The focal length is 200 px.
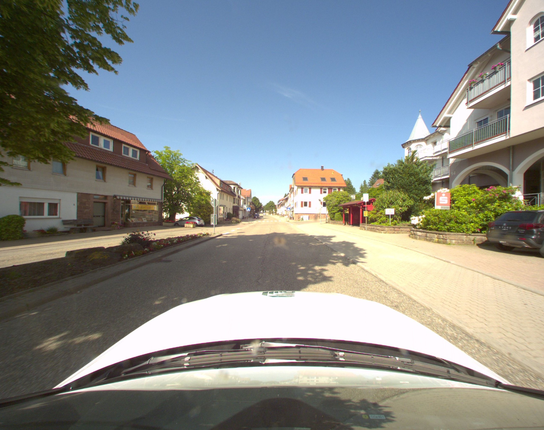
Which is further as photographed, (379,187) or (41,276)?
(379,187)

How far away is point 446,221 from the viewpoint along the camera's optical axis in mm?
9981

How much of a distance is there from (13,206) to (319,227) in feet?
73.6

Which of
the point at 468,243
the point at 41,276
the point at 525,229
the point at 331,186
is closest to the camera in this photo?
the point at 41,276

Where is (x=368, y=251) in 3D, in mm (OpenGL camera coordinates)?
(3666, -1485, -8049)

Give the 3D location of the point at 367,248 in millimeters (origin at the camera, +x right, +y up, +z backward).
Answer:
(4086, -1503, -9076)

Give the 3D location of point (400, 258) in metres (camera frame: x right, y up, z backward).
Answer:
(4.35, -1.52, -7.07)

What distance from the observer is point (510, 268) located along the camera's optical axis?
5.63m

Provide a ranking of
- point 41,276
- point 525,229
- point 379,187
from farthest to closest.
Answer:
point 379,187 > point 525,229 > point 41,276

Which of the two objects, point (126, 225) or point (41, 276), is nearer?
point (41, 276)

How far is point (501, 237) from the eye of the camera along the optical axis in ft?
24.3

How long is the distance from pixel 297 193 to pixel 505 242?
37.4 metres

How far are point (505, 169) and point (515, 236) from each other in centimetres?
858

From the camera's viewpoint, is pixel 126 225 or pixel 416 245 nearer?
pixel 416 245

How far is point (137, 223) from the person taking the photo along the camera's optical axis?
792 inches

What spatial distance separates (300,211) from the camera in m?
43.1

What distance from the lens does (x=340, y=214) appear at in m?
26.3

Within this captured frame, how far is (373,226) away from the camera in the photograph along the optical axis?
16.6 meters

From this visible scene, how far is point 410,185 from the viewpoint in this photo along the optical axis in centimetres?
1724

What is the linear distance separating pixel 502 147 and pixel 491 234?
337 inches

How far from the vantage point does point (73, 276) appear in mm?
4576

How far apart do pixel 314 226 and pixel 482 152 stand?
15532 millimetres

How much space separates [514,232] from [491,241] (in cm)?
87
